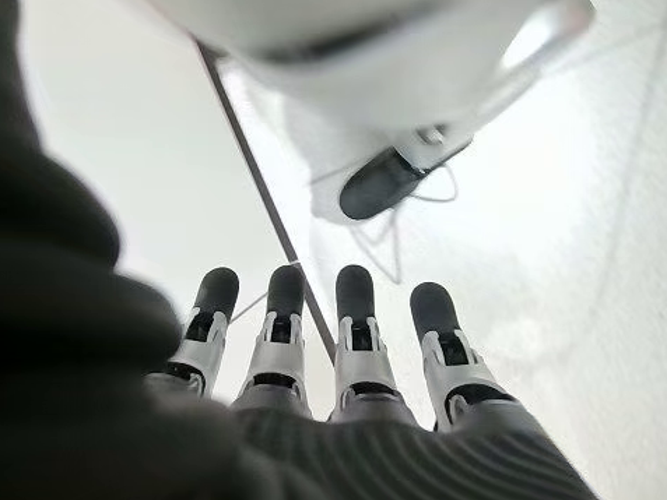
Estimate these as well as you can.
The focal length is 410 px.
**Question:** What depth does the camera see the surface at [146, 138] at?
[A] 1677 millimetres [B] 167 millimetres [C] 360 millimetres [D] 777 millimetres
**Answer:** [C] 360 millimetres

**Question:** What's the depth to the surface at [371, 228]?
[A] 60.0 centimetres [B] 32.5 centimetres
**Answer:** [A] 60.0 centimetres

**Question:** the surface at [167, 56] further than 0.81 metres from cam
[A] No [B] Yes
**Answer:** [A] No

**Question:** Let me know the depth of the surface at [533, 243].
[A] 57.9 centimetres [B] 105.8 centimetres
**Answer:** [A] 57.9 centimetres

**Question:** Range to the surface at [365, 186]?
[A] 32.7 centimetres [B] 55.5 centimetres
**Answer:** [B] 55.5 centimetres

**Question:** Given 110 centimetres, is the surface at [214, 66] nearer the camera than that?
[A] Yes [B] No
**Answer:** [A] Yes

